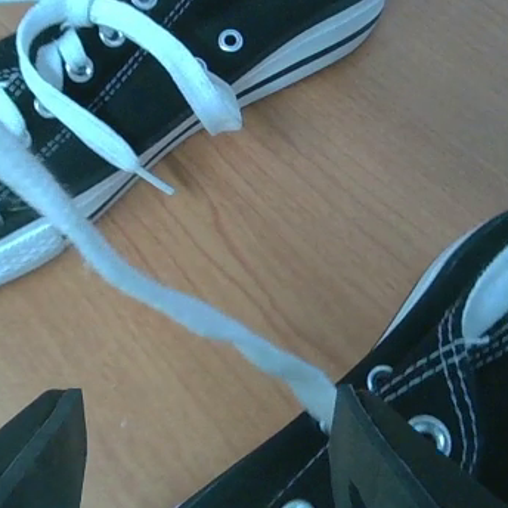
For the metal eyelet at 433,424 to switch to the other side of the gripper, must it move right or left in the camera's view? left
Suppose the image is mirrored top-to-bottom; is the shoe at 158,49 then positioned lower in it than the metal eyelet at 433,424? yes
If the white sole at 30,247 and the metal eyelet at 433,424 were towed in a line straight toward the camera, would the metal eyelet at 433,424 be in front? yes
With view-space z negative in front of the camera, would the metal eyelet at 433,424 or the white sole at 30,247 have a z of smaller magnitude? Answer the metal eyelet at 433,424 or the white sole at 30,247. the metal eyelet
If the camera wanted to lean toward the shoe at 158,49, which way would it lean, right or left? left
Trimming the image from the bottom edge upward, which of the white sole at 30,247 or the metal eyelet at 433,424 stays visible longer? the white sole
